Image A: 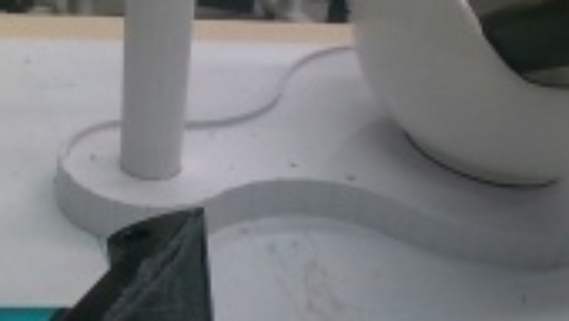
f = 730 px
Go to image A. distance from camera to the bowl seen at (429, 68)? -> 0.254 metres.
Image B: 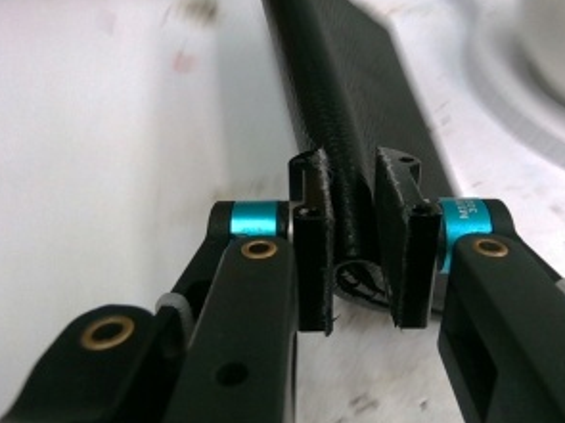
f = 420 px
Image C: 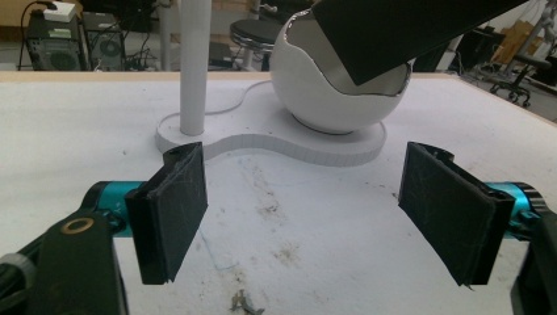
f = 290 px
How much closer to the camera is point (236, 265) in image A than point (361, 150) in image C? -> 0.042 metres.
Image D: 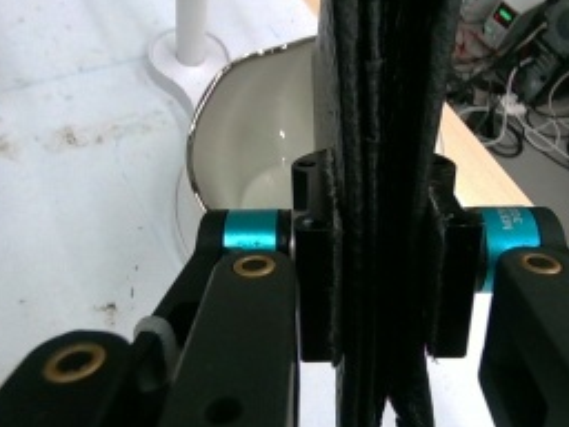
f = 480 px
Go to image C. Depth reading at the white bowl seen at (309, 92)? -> 0.247 metres.
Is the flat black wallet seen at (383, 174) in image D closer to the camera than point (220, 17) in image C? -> Yes.
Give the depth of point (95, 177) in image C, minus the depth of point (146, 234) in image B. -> 0.036 metres.
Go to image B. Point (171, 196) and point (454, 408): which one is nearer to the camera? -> Point (454, 408).
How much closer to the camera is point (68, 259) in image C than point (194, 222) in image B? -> 0.114 metres.
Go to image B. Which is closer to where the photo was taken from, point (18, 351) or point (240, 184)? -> Point (18, 351).
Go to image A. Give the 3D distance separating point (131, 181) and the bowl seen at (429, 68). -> 0.108 metres.
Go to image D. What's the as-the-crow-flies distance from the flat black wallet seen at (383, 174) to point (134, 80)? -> 0.310 metres.
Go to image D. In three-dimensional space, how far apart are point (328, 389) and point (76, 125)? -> 0.230 metres.
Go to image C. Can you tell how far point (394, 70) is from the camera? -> 0.280 metres.
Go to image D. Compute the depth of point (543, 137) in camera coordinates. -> 1.331 metres.
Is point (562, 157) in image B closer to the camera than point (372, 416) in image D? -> No.
